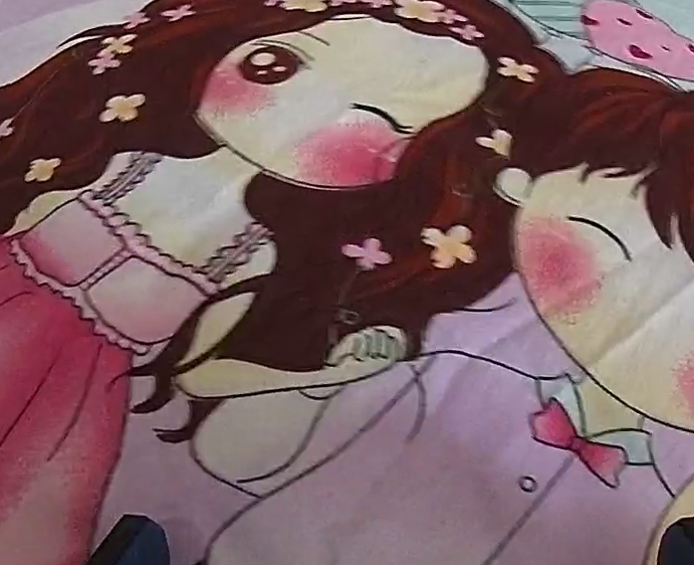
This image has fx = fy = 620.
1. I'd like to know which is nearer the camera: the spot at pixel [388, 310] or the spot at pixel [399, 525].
the spot at pixel [399, 525]
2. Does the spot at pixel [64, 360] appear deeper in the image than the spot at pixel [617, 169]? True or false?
false
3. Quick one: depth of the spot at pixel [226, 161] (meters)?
0.170 meters
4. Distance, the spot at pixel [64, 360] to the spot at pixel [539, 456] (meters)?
0.113 meters
